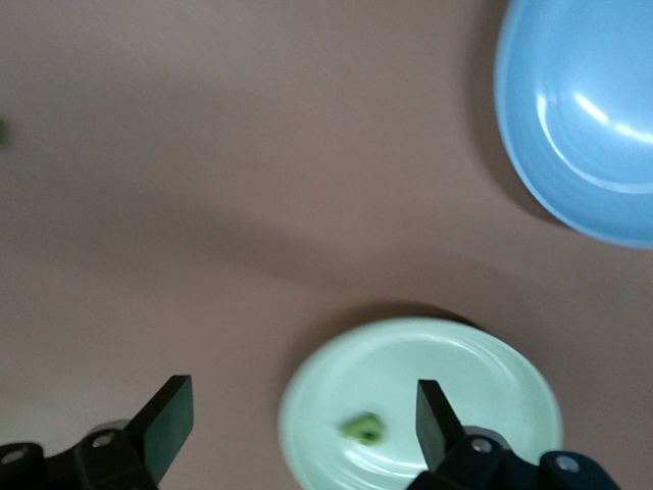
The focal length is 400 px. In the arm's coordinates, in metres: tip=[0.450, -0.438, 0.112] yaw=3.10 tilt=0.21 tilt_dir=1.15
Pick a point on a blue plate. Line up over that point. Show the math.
Blue plate: at (574, 71)
Spot straight below the gripper: (327, 292)
Offset right in the picture: about 0.141 m
Offset up in the picture: about 0.136 m
Picture right, in the arm's axes = (cos(yaw), sin(yaw)) = (cos(3.10), sin(3.10)) = (-0.999, 0.042)
Picture up, in the arm's axes = (-sin(yaw), cos(yaw)) = (-0.042, -0.999)
Move = offset right * picture right + offset up * picture up = 0.141 * (-0.999, 0.042) + 0.136 * (-0.042, -0.999) = (-0.147, -0.130) m
Goal = tip + move = (0.450, -0.438) + (-0.147, -0.130) = (0.303, -0.568) m
Distance to move = sqrt((-0.147)^2 + (-0.130)^2) = 0.196 m
Lined up to begin with (within 0.02 m)? 0.196 >= 0.02, so no
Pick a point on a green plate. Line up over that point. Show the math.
Green plate: at (357, 385)
Spot straight below the gripper: (327, 292)
Offset right in the picture: about 0.020 m
Offset up in the picture: about -0.071 m
Picture right, in the arm's axes = (cos(yaw), sin(yaw)) = (cos(3.10), sin(3.10)) = (-0.999, 0.042)
Picture up, in the arm's axes = (-sin(yaw), cos(yaw)) = (-0.042, -0.999)
Move = offset right * picture right + offset up * picture up = 0.020 * (-0.999, 0.042) + (-0.071) * (-0.042, -0.999) = (-0.017, 0.072) m
Goal = tip + move = (0.450, -0.438) + (-0.017, 0.072) = (0.433, -0.366) m
Distance to move = sqrt((-0.017)^2 + 0.072^2) = 0.074 m
Lined up to begin with (within 0.02 m)? 0.074 >= 0.02, so no
